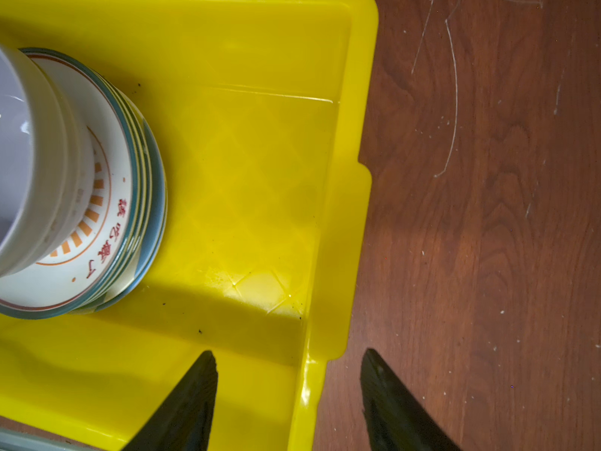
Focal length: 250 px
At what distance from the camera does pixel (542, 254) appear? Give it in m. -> I'd estimate 0.205 metres.
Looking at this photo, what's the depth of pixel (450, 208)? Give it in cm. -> About 20.9 centimetres.
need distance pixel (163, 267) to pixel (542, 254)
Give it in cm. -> Close to 31.4 centimetres.
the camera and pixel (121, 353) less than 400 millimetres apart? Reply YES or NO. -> YES.
